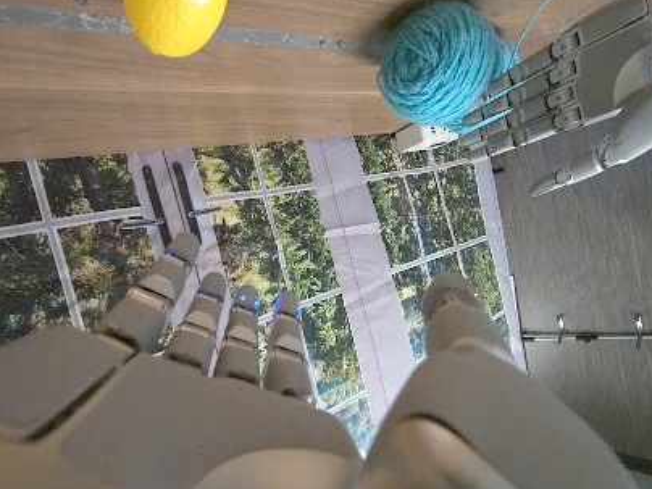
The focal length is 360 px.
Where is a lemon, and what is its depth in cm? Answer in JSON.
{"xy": [175, 16], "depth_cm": 21.9}
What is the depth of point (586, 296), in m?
1.709
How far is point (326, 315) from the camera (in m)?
0.694
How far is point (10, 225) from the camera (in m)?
0.452
